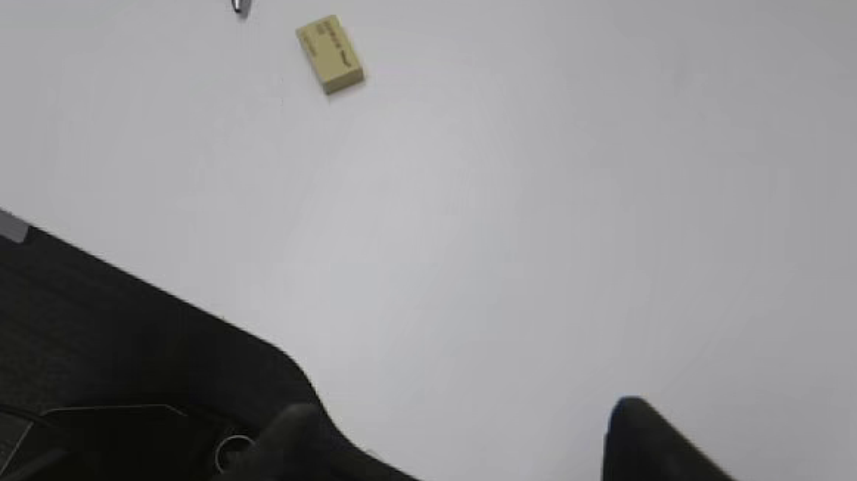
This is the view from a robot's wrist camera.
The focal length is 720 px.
The true width of the eraser at [326, 45] is 2 cm.
Based on the photo, the length of the eraser at [326, 45] is estimated at 3 cm.
The camera is separated from the eraser at [326, 45] by 35 cm.
